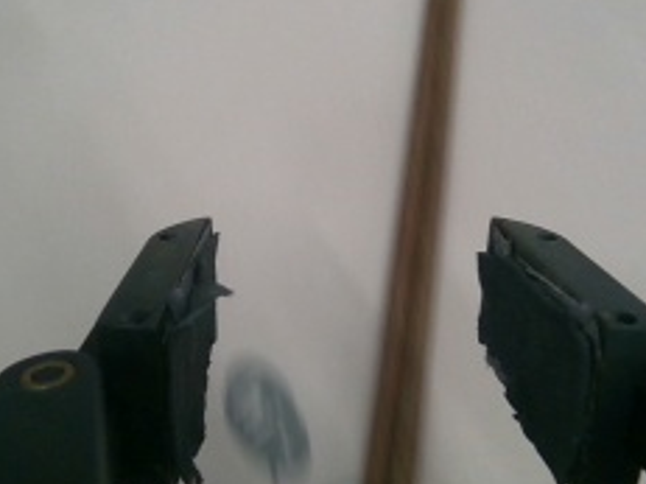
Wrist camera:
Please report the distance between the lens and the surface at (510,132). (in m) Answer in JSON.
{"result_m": 0.180}
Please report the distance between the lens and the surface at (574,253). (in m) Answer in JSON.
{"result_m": 0.089}
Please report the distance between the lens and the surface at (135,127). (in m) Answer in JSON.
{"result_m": 0.190}
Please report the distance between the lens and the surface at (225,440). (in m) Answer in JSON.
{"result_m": 0.167}
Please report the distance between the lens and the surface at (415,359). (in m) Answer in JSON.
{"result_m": 0.168}
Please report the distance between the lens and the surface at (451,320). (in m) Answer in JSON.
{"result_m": 0.170}
